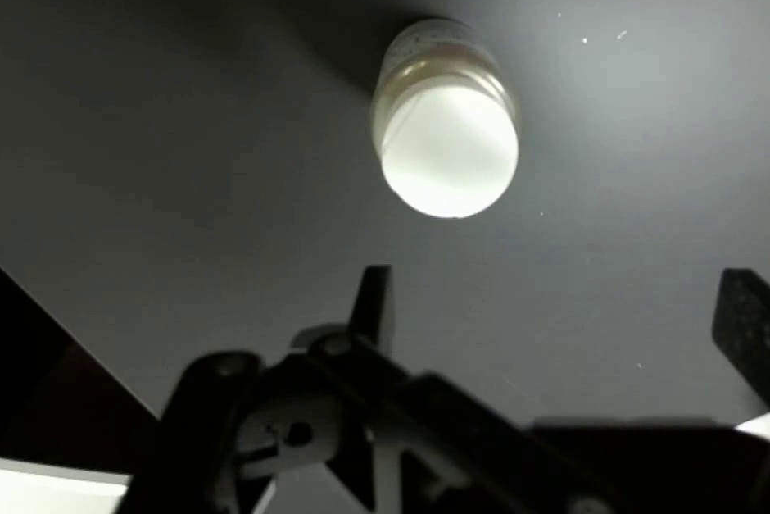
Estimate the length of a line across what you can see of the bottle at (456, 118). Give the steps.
Real span ≈ 4.5 cm
Edge pixels: (372, 118), (516, 118)
Span in the image = 516 - 372 = 144 px
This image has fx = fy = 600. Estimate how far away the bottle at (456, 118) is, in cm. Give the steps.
Depth = focal length · real span / span in the image = 600 · 4.5 / 144 = 18.8 cm
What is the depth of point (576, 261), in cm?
31.5
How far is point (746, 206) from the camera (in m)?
0.306
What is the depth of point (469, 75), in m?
0.179
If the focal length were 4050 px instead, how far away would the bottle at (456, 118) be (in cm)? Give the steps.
Depth = focal length · real span / span in the image = 4050 · 4.5 / 144 = 126.6 cm
